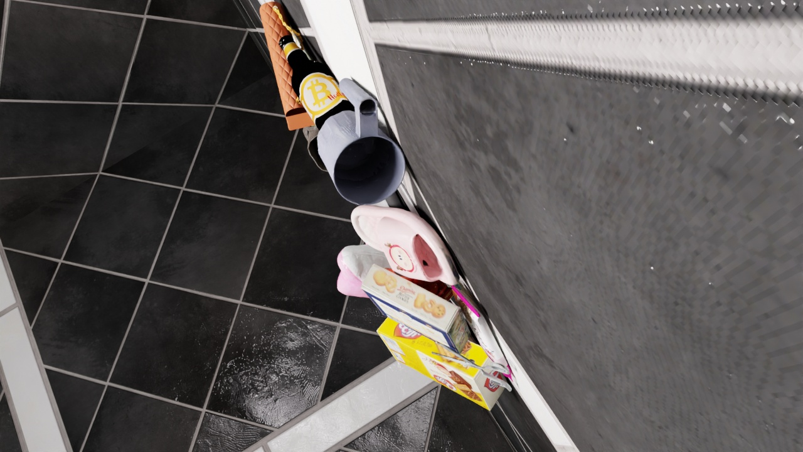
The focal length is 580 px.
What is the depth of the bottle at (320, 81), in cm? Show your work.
Opposite edges: (285, 35), (332, 116)
Physical size ≈ 13.5 cm
Apparent size = √((332 - 285)² + (116 - 35)²) = 94 px
Distance from the camera = focal length × physical size / apparent size = 580 × 13.5 / 94 = 83.3 cm
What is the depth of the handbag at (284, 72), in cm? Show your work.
Opposite edges: (273, 1), (305, 127)
Physical size ≈ 20.9 cm
Apparent size = √((305 - 273)² + (127 - 1)²) = 130 px
Distance from the camera = focal length × physical size / apparent size = 580 × 20.9 / 130 = 93.2 cm
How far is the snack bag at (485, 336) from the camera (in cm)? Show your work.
Opposite edges: (457, 284), (509, 378)
Physical size ≈ 15.7 cm
Apparent size = √((509 - 457)² + (378 - 284)²) = 107 px
Distance from the camera = focal length × physical size / apparent size = 580 × 15.7 / 107 = 85.1 cm
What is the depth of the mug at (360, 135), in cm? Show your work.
Opposite edges: (338, 83), (394, 193)
Physical size ≈ 14.3 cm
Apparent size = √((394 - 338)² + (193 - 83)²) = 123 px
Distance from the camera = focal length × physical size / apparent size = 580 × 14.3 / 123 = 67.4 cm
